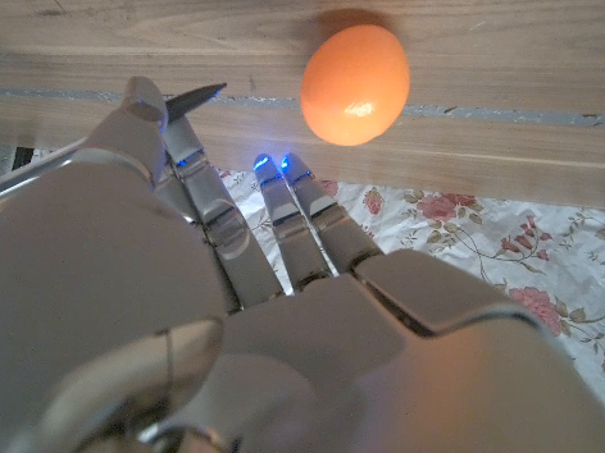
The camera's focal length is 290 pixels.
The camera depth at the ball is 18.5 centimetres.
The breadth of the ball is about 7.2 centimetres.
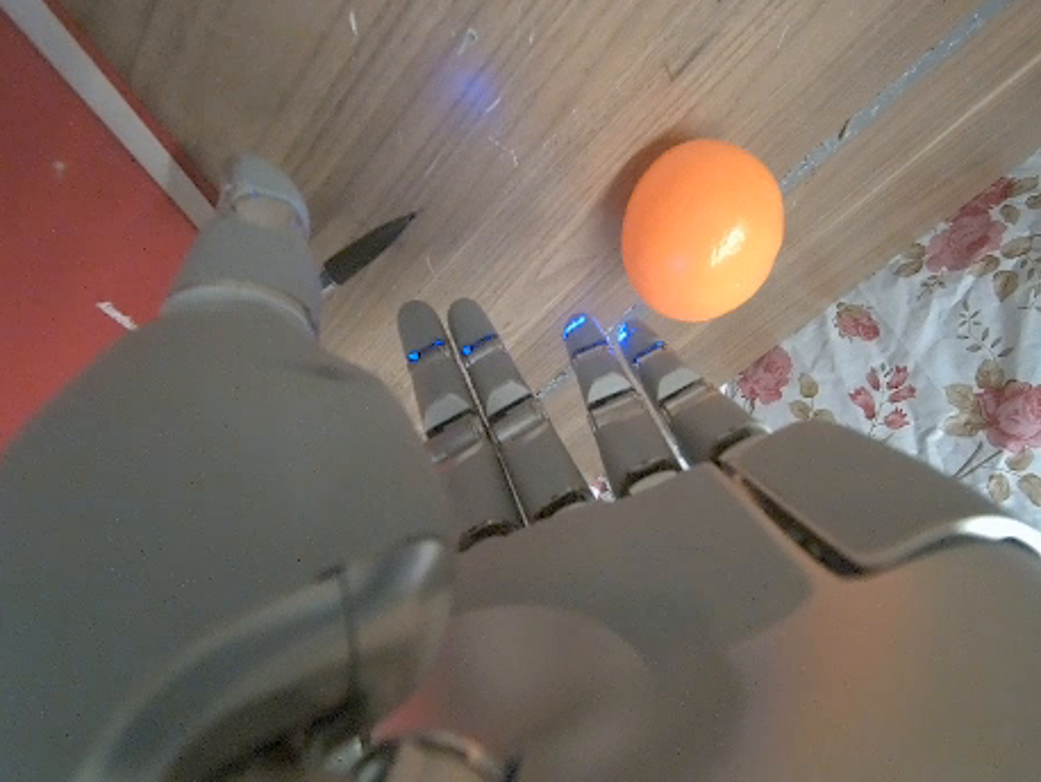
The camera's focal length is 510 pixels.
The camera depth at the orange ball is 21.5 centimetres.
The breadth of the orange ball is about 6.9 centimetres.
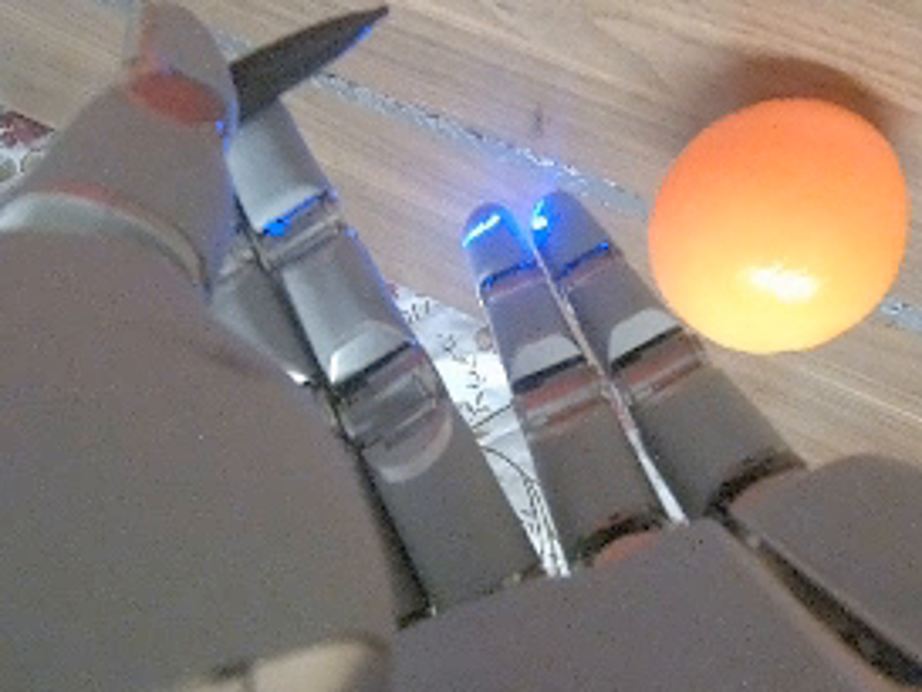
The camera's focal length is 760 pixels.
The camera depth at the orange ball is 21.5 centimetres.
